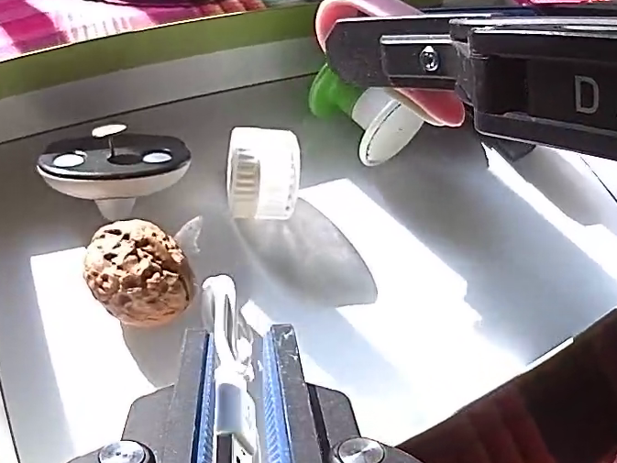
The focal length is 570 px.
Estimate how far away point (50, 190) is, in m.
0.18
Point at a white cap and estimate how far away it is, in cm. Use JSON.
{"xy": [263, 165], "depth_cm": 15.9}
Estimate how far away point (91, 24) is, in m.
0.24
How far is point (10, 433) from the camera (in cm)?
12.3
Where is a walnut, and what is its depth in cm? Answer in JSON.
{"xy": [136, 269], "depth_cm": 13.6}
